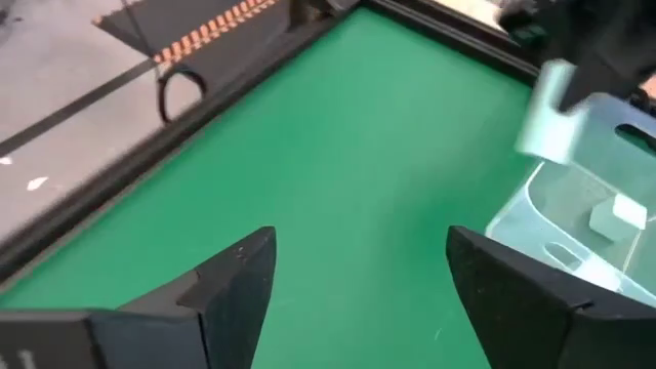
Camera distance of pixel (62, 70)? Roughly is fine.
Approximately 141 cm
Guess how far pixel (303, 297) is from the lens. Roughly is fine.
Approximately 27 cm
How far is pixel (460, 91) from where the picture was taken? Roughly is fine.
Approximately 42 cm
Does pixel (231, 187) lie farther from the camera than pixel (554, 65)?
Yep
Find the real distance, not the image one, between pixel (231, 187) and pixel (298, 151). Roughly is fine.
Approximately 8 cm
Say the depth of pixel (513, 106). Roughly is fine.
Approximately 42 cm
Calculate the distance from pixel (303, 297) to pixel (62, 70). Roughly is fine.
Approximately 172 cm
